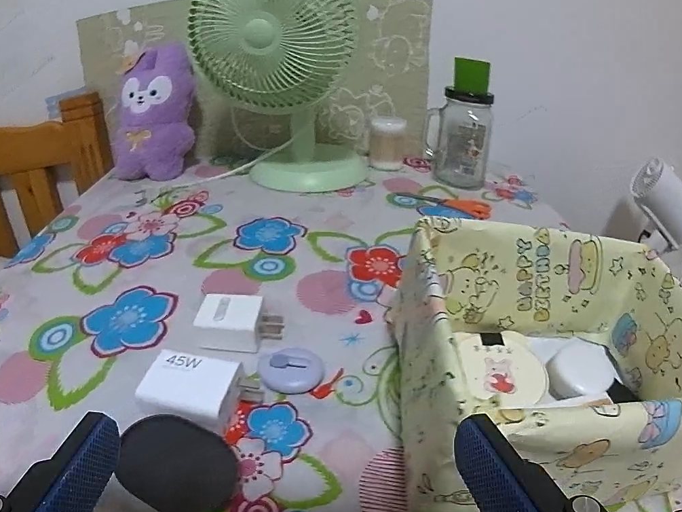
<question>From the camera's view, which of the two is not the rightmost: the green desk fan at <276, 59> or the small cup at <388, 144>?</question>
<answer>the green desk fan</answer>
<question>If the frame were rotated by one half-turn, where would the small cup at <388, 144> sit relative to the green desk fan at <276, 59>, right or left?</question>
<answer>left</answer>
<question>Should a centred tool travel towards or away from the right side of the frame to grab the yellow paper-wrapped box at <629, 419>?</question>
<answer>towards</answer>
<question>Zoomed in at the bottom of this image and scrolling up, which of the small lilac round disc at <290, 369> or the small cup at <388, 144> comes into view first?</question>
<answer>the small lilac round disc</answer>
